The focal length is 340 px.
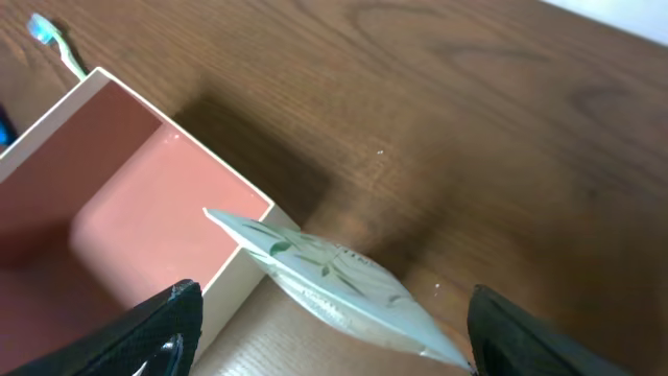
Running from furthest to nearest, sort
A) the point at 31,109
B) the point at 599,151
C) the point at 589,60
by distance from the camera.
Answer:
1. the point at 31,109
2. the point at 589,60
3. the point at 599,151

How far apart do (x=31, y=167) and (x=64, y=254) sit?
9.5 centimetres

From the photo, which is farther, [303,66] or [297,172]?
[303,66]

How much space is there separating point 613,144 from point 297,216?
0.282 m

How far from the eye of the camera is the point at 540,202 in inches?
11.17

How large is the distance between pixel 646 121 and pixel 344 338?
32.0 centimetres

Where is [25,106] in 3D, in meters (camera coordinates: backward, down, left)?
(-0.372, -0.089, 0.339)

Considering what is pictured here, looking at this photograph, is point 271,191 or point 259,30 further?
point 259,30

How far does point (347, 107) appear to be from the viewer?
330mm

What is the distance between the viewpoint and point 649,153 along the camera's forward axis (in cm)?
28.6

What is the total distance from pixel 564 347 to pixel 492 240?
0.776ft

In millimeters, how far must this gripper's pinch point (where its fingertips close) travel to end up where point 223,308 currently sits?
181

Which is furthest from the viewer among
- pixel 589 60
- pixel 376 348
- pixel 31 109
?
pixel 31 109

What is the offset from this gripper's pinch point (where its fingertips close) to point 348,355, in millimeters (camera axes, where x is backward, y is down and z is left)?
(-170, 98, -14)

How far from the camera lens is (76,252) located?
312 mm

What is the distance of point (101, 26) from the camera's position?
1.300 feet

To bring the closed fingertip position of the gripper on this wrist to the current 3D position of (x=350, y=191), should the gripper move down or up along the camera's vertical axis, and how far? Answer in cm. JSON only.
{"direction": "up", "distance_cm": 3.0}

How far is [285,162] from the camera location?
0.319 meters

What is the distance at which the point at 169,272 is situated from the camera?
0.297 meters

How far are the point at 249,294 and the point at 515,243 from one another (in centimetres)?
22.4

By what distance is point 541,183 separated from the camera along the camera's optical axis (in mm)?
288

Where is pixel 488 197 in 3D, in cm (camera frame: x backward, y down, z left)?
(-29.0, 1.0, -13.6)

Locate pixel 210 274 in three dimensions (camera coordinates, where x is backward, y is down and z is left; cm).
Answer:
(-29.3, 7.6, 10.4)

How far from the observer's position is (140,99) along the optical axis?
10.27 inches

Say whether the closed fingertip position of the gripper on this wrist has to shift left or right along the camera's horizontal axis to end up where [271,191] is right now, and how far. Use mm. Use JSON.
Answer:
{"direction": "left", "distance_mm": 54}

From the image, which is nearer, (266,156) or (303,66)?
(266,156)

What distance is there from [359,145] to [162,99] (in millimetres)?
215
